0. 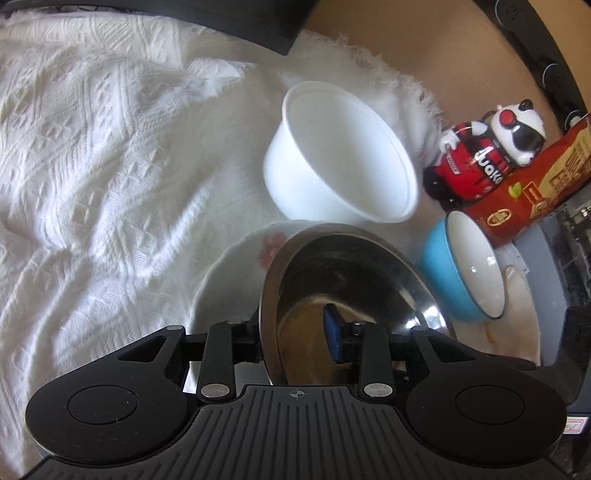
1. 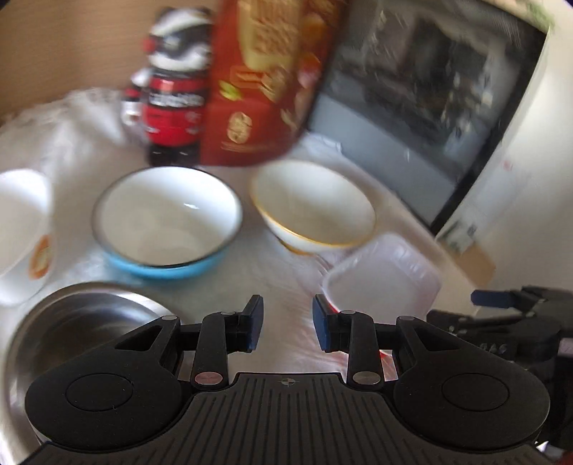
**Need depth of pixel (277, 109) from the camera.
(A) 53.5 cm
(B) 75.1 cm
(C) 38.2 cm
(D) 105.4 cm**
C

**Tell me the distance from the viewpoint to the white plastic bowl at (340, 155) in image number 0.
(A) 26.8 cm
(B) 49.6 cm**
A

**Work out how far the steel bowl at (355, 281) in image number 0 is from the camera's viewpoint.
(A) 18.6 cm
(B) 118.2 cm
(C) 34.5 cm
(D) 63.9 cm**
A

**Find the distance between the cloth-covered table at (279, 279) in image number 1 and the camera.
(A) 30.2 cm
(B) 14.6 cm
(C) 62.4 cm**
A

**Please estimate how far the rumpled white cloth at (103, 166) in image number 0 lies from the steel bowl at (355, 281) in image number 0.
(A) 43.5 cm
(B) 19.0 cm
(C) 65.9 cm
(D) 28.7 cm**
B

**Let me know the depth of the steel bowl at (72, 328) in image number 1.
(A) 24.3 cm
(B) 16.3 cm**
B

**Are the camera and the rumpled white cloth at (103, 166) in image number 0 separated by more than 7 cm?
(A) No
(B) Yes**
B

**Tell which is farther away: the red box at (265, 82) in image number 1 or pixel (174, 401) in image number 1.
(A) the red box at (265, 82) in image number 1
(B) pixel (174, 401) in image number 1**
A

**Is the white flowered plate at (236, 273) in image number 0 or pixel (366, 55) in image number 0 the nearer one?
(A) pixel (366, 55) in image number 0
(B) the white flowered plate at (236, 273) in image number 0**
B

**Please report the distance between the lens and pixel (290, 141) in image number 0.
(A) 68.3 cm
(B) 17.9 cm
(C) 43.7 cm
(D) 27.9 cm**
B

